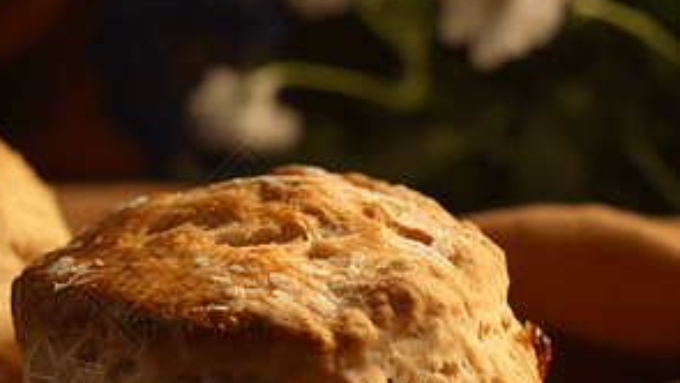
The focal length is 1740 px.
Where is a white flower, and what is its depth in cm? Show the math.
Position in the image: (243, 111)
Edge pixels: (187, 98), (303, 130)
Apparent size = sqrt((303 - 187)^2 + (130 - 98)^2) = 120 px
Actual size ≈ 2.3 cm
Depth = focal length * actual size / apparent size = 1740 * 2.3 / 120 = 33.3 cm
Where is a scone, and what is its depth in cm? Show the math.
Position in the image: (280, 365)
Edge pixels: (26, 361), (542, 370)
Apparent size = sqrt((542 - 26)^2 + (370 - 361)^2) = 516 px
Actual size ≈ 7.0 cm
Depth = focal length * actual size / apparent size = 1740 * 7.0 / 516 = 23.6 cm
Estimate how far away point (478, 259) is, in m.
0.250
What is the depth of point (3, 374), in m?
0.281
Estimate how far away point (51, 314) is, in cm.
24.4
